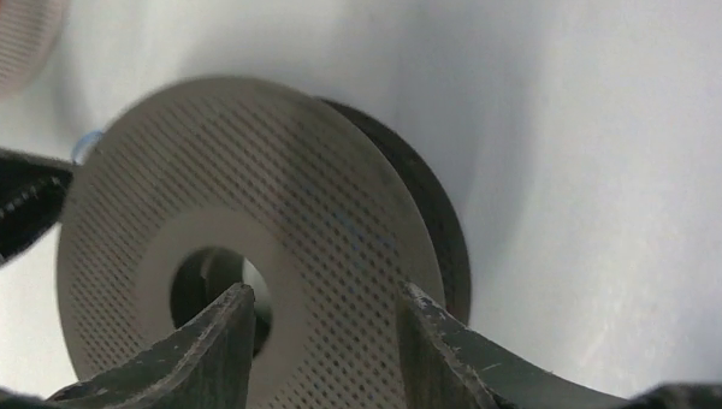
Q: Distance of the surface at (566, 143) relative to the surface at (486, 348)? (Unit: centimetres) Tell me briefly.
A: Roughly 16.0 centimeters in a straight line.
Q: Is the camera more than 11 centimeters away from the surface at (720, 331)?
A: yes
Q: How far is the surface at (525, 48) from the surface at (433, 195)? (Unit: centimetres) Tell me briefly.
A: Around 7.6 centimeters.
